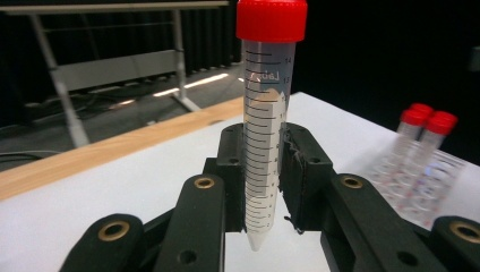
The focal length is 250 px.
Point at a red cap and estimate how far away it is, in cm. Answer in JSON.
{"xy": [271, 19], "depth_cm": 6.0}
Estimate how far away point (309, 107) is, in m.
0.568
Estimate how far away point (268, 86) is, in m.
0.069
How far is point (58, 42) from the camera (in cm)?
147.3
